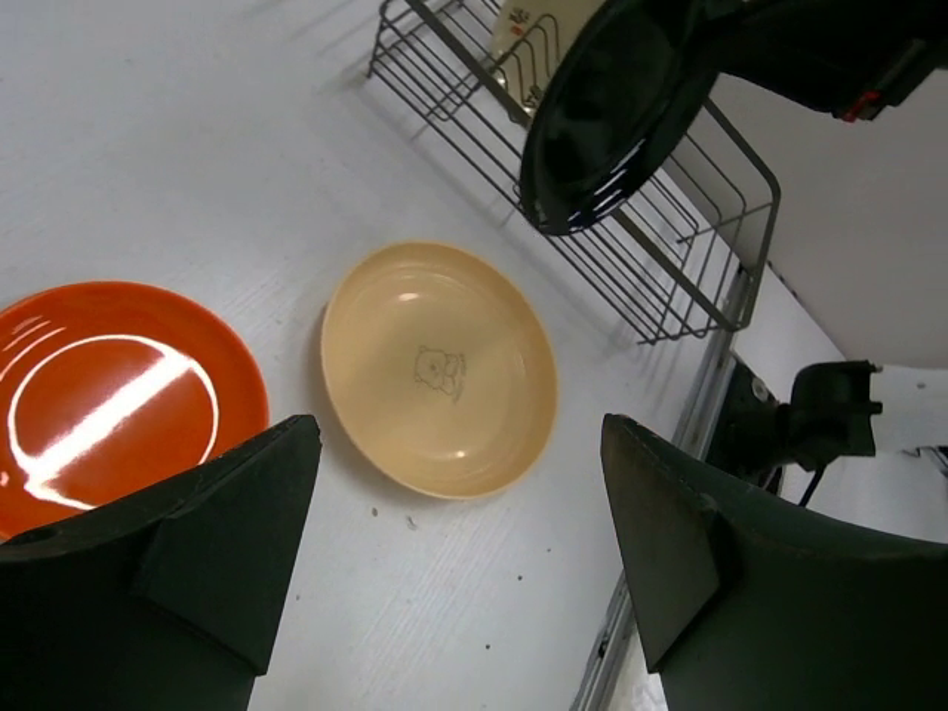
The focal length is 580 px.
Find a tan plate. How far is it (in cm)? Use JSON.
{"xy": [439, 369], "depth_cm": 44.3}
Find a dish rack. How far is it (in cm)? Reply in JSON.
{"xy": [686, 236], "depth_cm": 69.6}
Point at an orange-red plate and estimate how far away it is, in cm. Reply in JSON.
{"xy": [129, 385], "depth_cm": 32.3}
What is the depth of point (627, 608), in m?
0.470
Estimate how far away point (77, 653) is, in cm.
6.3
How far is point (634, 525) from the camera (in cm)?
11.8
